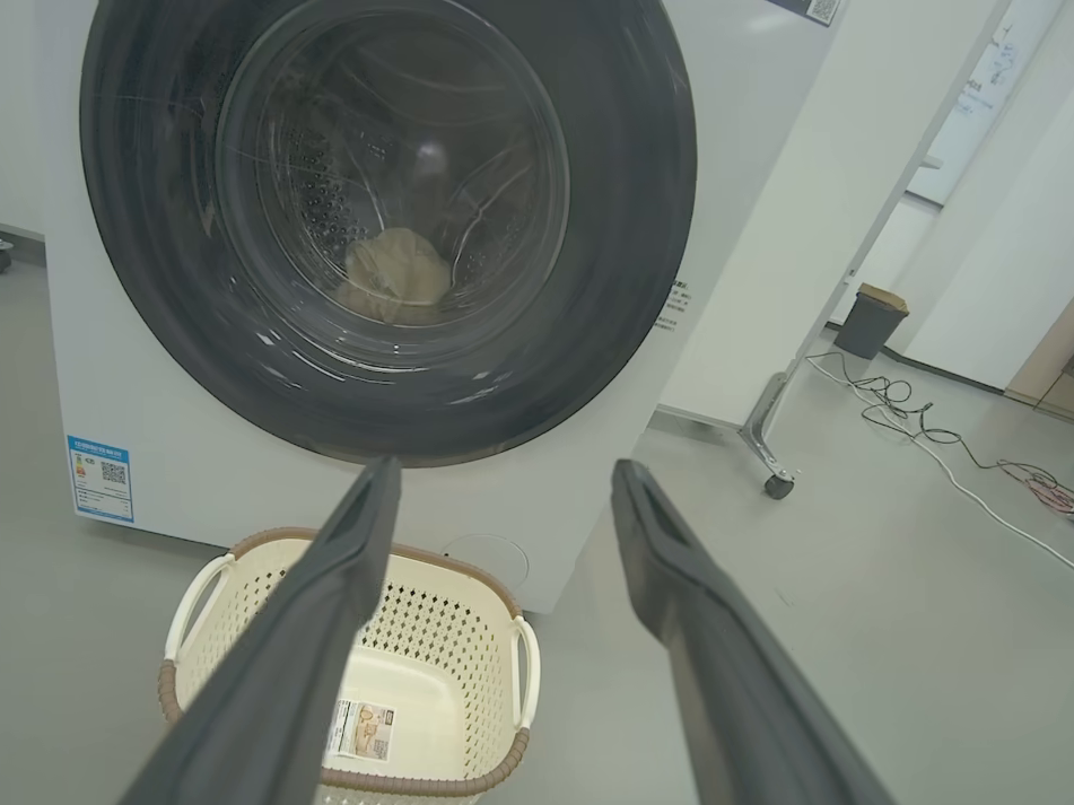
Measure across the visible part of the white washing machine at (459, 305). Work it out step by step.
Real size ≈ 58.2 cm
Edges: (52, 305), (703, 305)
Size in the image = 703 - 52 = 651 px
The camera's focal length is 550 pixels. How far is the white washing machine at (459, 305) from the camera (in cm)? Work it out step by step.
Distance from the camera = focal length · real size / size in the image = 550 · 58.2 / 651 = 49.2 cm
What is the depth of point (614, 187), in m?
0.421
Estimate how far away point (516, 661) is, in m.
0.485
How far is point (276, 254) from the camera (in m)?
0.491
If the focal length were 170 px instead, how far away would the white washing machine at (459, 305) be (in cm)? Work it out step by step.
Distance from the camera = focal length · real size / size in the image = 170 · 58.2 / 651 = 15.2 cm
